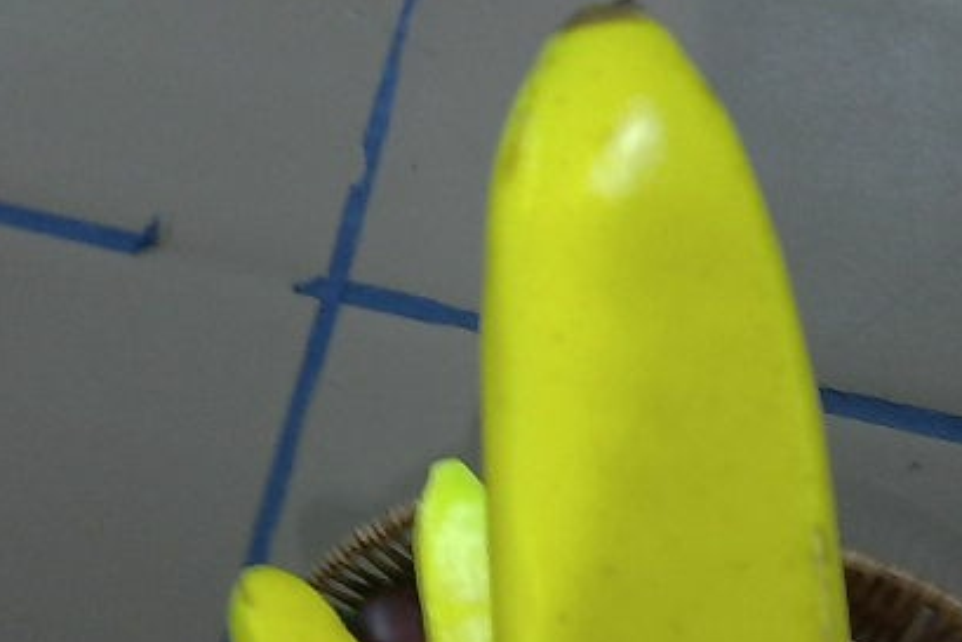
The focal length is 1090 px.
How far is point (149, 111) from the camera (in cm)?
47.8
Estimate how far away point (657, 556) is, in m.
0.12
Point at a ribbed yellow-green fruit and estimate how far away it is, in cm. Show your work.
Position in the image: (664, 535)
Opposite edges: (491, 520), (831, 502)
Apparent size = √((831 - 491)² + (520 - 502)²) = 340 px
Actual size ≈ 3.9 cm
Distance from the camera = focal length · actual size / apparent size = 1090 · 3.9 / 340 = 12.5 cm
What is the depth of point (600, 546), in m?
0.12
